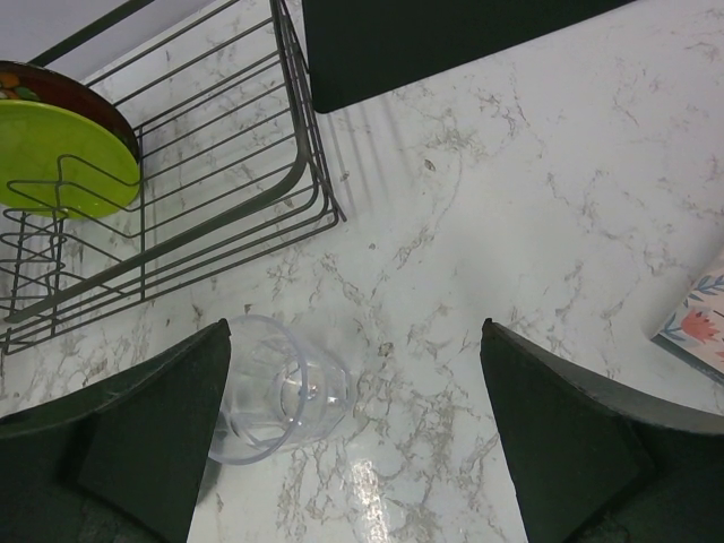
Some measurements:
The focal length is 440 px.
[request] Lateral offset, tool tip to the lime-green plate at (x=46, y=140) (cm)? Round it. Don't use digits.
[reply] twenty-seven centimetres left
[request] How far must the fingertips go to be at the small bowl at (x=24, y=82) (cm)? Round it. Don't use digits.
[reply] thirty-nine centimetres
[request] Along the line the hand is pointing, how far ahead of the fingertips does the lime-green plate lie (cm)? Round it. Don't use digits.
[reply] twenty-five centimetres
